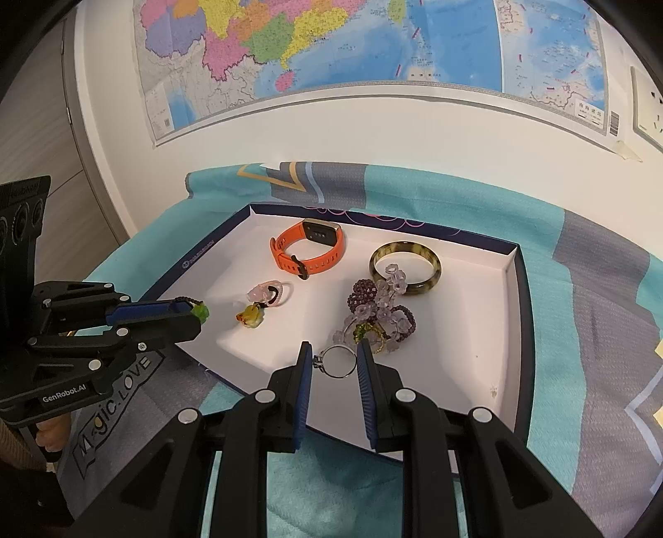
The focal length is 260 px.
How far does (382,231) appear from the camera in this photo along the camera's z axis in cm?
23.5

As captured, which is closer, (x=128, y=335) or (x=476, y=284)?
(x=128, y=335)

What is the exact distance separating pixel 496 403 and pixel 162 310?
21.6cm

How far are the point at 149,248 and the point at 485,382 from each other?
0.45 m

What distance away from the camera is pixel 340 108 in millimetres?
269

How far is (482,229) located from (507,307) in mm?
126

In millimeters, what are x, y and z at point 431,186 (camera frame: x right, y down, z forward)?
(117, -118, 266)

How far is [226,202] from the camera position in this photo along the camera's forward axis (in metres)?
0.41

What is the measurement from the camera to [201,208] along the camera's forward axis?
40.8 centimetres

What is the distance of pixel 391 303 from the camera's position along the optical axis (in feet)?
0.56

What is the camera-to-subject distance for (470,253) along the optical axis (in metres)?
0.20

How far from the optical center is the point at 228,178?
420 millimetres

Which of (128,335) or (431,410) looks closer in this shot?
(431,410)

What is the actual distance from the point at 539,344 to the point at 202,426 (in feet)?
0.69

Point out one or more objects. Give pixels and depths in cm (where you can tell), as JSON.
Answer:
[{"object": "tray", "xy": [456, 373], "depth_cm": 14.2}, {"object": "green pendant", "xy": [202, 313], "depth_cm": 14.4}, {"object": "map", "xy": [332, 50]}, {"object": "silver ring", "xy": [338, 362]}]

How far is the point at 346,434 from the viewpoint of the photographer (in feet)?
0.41

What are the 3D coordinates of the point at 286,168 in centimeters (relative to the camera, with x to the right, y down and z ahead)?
(-7.0, -18.0, 35.3)

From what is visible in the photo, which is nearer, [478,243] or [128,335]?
[128,335]
